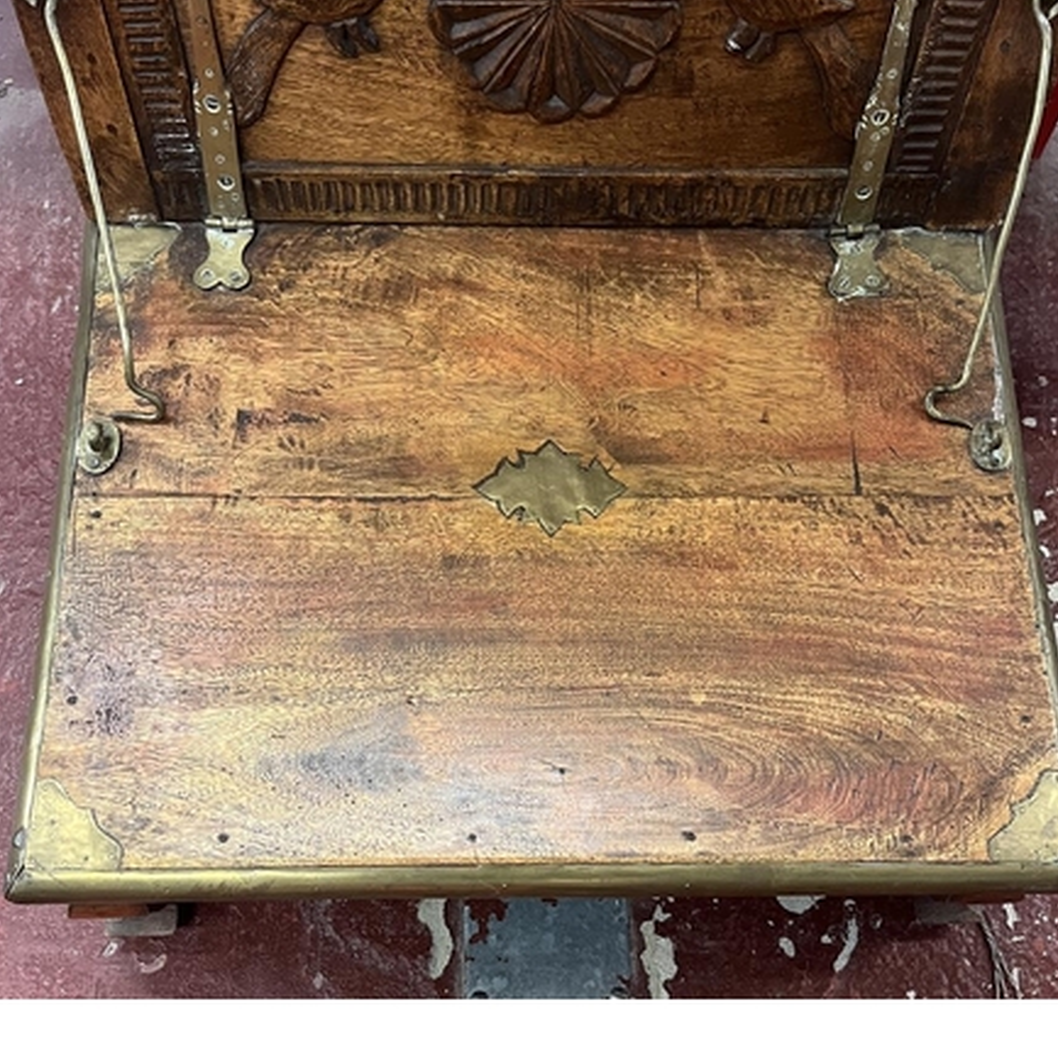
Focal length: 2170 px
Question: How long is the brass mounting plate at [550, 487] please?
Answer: Around 73 millimetres, longest side.

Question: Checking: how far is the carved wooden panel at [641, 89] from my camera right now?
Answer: It's roughly 1050 millimetres from the lens.

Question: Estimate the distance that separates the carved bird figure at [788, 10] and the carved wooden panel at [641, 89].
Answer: About 84 millimetres apart.

